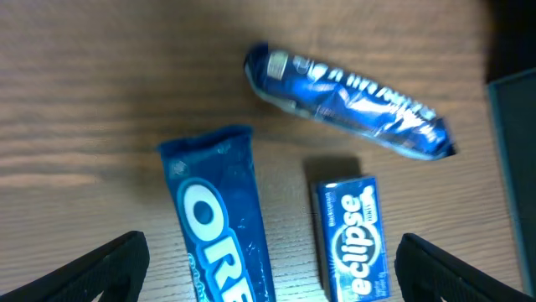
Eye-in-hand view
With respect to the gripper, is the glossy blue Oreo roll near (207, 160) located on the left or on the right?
left

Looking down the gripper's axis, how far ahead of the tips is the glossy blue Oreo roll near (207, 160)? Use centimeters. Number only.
5.5

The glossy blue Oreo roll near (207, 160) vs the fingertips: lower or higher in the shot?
higher

